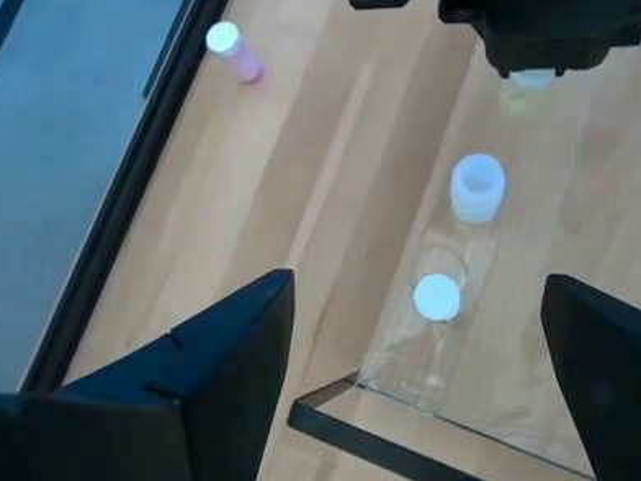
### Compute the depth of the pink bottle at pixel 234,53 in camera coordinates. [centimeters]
43.1 cm from the camera.

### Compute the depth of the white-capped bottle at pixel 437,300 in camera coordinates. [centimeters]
30.5 cm from the camera.

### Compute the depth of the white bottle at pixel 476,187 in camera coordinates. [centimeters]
31.8 cm from the camera.

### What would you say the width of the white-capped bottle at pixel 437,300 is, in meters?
Around 0.027 m across.

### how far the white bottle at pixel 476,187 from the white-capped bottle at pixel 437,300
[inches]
My estimate is 2.8 in.

